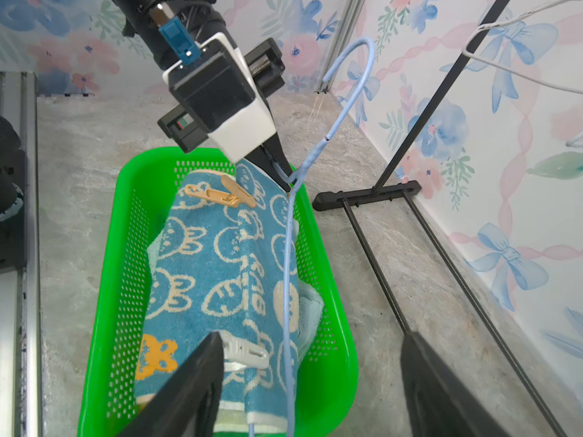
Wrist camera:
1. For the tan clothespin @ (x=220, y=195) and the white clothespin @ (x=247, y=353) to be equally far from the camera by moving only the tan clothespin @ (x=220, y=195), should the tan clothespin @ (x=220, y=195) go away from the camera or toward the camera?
toward the camera
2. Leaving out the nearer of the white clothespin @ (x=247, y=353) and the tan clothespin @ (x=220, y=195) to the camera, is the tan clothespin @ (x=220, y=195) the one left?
yes
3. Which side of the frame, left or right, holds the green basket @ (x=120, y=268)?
left
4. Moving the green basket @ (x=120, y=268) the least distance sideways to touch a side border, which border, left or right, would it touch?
left
